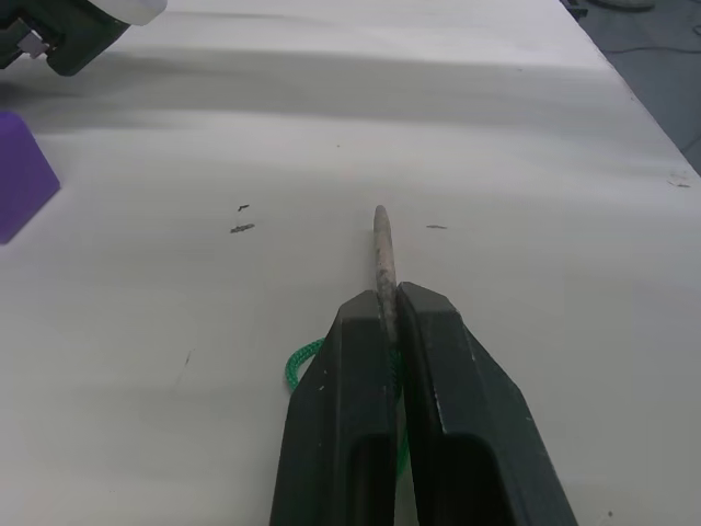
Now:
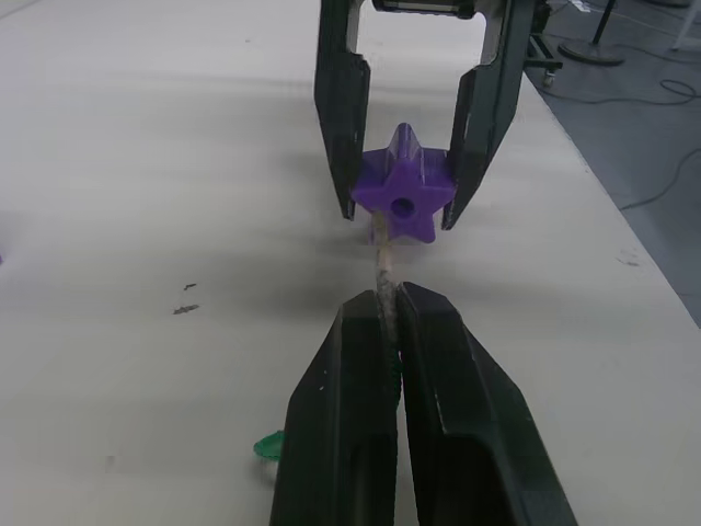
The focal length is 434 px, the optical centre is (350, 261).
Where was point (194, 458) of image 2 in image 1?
[267, 356]
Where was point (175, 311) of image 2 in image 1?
[232, 230]
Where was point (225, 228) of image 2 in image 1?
[272, 154]
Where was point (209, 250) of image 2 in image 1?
[259, 174]
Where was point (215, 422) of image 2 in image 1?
[283, 325]
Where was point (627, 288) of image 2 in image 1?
[677, 208]
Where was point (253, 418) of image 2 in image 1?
[319, 321]
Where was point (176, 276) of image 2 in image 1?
[230, 198]
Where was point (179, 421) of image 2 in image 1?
[248, 324]
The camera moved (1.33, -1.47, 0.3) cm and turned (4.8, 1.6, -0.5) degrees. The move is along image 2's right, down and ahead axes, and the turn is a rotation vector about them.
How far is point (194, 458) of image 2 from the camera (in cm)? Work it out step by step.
Same point in image 1: (267, 356)
Lens distortion: small
Corrected for the turn = (267, 356) rotated by (-4.8, -1.6, 0.5) degrees = (251, 395)
Disparity in y = 395 - 458 = -63 px
Pixels from centre = 395 - 261 = 134 px
Depth = (focal length * move down - pixels from centre * move ahead) / disparity = (434 * (-1.47) - 134 * 0.3) / (-63) = (-637.98 - 40.2) / (-63) = -678.18 / (-63) = 10.8 cm
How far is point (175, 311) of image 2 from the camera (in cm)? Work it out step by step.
Same point in image 1: (232, 230)
Lens distortion: small
Corrected for the turn = (232, 230) rotated by (-4.8, -1.6, 0.5) degrees = (219, 265)
Disparity in y = 265 - 311 = -46 px
Pixels from centre = 265 - 261 = 4 px
Depth = (focal length * move down - pixels from centre * move ahead) / disparity = (434 * (-1.47) - 4 * 0.3) / (-46) = (-637.98 - 1.2) / (-46) = -639.18 / (-46) = 13.9 cm
